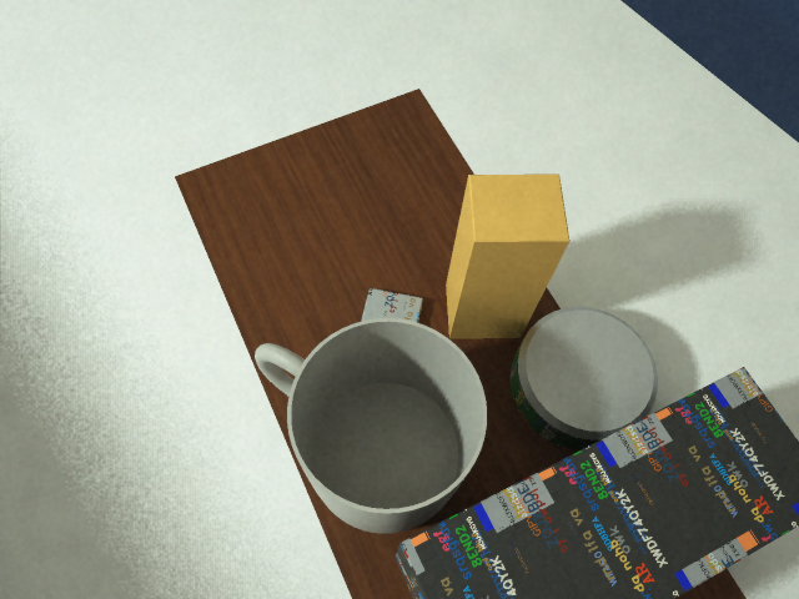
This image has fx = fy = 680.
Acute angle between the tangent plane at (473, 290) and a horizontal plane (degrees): 90 deg
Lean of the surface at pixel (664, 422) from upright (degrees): 90 deg
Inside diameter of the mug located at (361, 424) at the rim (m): 0.092 m
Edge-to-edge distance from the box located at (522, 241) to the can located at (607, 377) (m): 0.004 m
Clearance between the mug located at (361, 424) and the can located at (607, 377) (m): 0.040 m
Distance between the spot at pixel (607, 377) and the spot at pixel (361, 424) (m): 0.152 m
